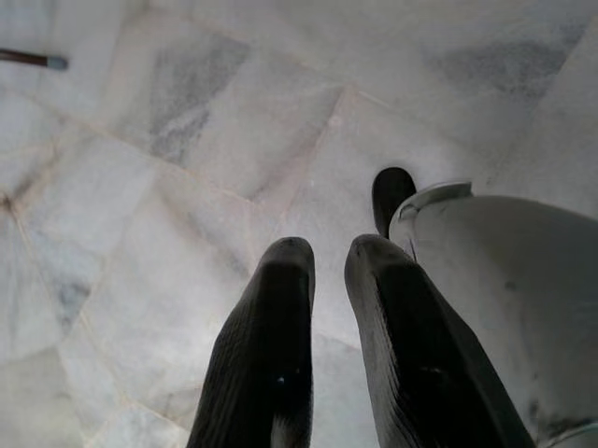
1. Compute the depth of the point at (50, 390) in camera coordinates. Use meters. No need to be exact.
0.81 m
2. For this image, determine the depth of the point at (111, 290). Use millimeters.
761 mm
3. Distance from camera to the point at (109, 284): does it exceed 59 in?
no
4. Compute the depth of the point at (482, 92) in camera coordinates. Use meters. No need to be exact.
0.60 m
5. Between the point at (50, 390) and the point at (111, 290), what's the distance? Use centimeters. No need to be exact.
28 cm
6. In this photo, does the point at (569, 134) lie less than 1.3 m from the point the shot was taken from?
yes
